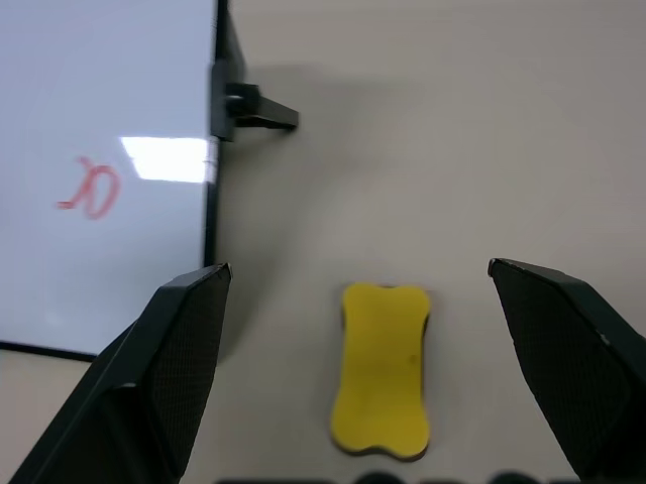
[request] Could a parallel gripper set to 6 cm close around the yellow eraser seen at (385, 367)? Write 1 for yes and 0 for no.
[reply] 1
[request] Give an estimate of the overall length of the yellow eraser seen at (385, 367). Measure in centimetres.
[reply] 7.1 cm
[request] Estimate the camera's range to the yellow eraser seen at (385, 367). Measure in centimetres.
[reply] 17.5 cm
